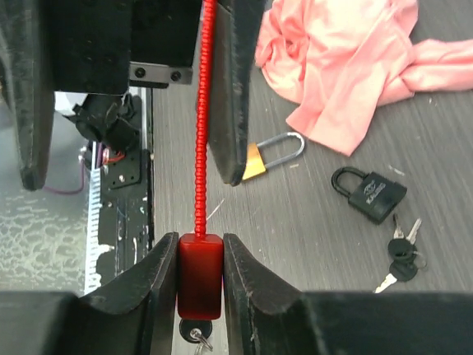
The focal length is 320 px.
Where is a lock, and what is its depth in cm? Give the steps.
Pixel: (375, 198)
Endpoints: (340, 168), (393, 208)
Size in pixels = sqrt((393 - 340)^2 + (208 - 168)^2) = 66 px
Real size ≈ 8.8 cm
Distance = focal length * real size / size in pixels = 320 * 8.8 / 66 = 42.7 cm
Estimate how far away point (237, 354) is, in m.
0.085
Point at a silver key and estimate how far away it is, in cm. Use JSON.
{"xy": [389, 280], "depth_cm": 39.3}
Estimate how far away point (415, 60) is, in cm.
44.4
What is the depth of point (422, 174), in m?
0.422
